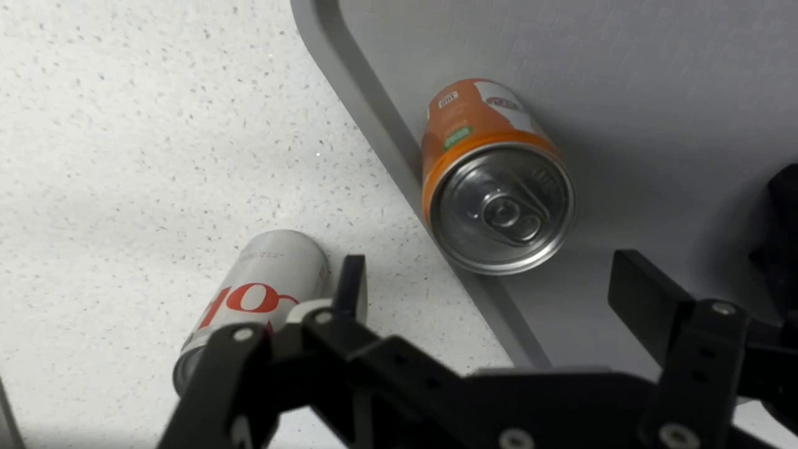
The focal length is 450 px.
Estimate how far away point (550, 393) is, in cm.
8.8
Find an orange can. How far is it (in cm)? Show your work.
Position in the image: (498, 188)
Edge pixels: (422, 178), (568, 176)
Apparent span = sqrt((568 - 422)^2 + (178 - 176)^2) = 146 px
Real span: about 5.2 cm
Distance from the camera = focal length * real span / apparent span = 450 * 5.2 / 146 = 16.0 cm
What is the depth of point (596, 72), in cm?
24.2
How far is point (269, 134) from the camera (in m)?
0.263
